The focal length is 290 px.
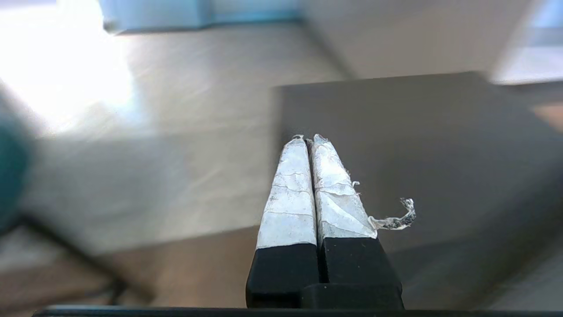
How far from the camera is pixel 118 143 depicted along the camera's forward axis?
120.5cm

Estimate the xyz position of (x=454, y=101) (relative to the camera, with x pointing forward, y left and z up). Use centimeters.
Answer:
(48.4, -29.4, 10.6)

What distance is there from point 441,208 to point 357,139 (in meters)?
0.135

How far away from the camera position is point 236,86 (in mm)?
1580

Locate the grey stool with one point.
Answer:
[417, 154]

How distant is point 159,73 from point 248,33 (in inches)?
31.43

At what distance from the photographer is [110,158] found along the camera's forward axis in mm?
1140

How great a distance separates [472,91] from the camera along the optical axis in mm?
515

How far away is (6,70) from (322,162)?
2170 millimetres

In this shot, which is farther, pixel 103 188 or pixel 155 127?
pixel 155 127

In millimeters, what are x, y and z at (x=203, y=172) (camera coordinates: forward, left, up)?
(1116, 305, -38)

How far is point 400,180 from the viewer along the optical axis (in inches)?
14.14

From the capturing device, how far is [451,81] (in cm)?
53.8

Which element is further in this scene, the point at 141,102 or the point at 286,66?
the point at 286,66

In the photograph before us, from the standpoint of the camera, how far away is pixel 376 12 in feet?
4.172

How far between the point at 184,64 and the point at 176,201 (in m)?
1.048

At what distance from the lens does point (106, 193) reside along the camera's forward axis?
101.5 centimetres

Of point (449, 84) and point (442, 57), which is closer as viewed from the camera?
point (449, 84)
